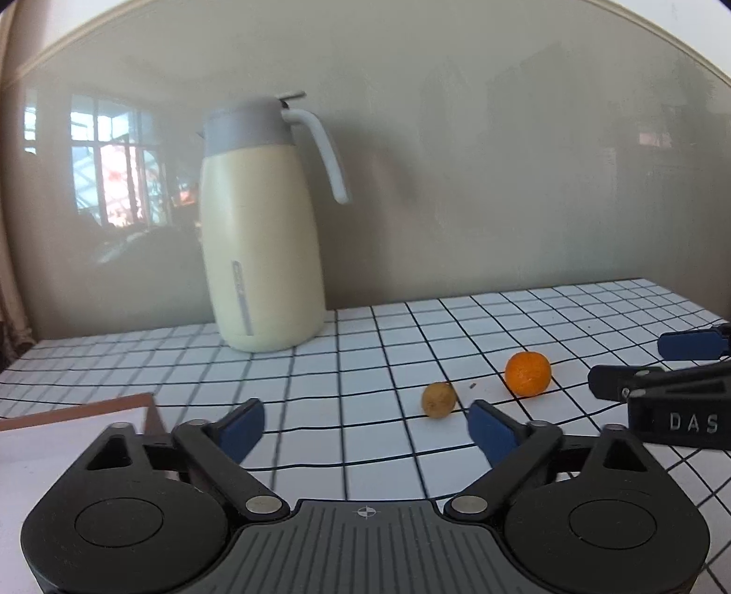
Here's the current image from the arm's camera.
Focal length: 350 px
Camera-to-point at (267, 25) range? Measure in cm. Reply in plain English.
Approximately 37.5 cm.

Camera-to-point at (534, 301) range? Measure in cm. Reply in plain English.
The point at (534, 301) sits about 44.6 cm away.

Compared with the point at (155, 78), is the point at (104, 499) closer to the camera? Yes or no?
Yes.

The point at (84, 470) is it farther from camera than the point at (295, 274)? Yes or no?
No.

